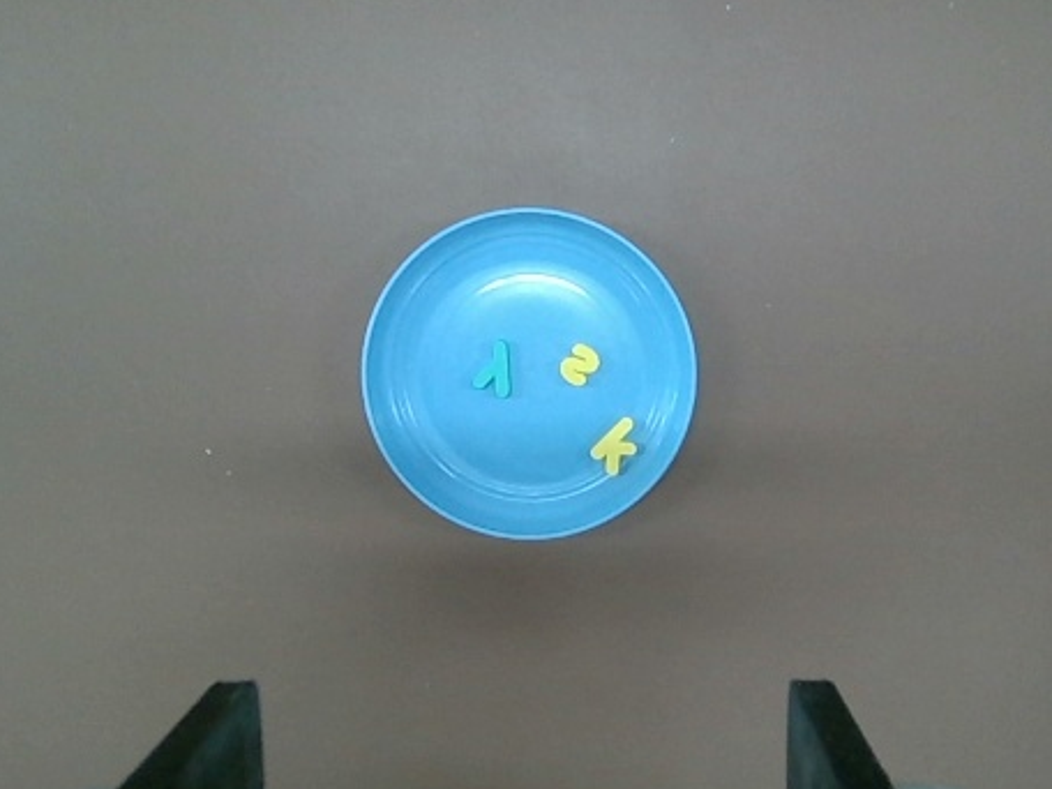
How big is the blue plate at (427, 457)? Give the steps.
Actual size: about 20.0 cm
Opposite edges: (410, 256), (647, 492)
Size in the image = sqrt((647 - 410)^2 + (492 - 256)^2) = 334 px
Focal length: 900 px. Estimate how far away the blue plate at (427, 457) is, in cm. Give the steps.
Depth = focal length * actual size / size in the image = 900 * 20.0 / 334 = 53.9 cm
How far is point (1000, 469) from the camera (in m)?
0.57
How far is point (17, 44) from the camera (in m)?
0.53
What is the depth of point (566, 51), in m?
0.54
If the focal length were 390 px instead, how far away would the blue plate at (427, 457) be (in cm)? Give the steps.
Depth = focal length * actual size / size in the image = 390 * 20.0 / 334 = 23.4 cm
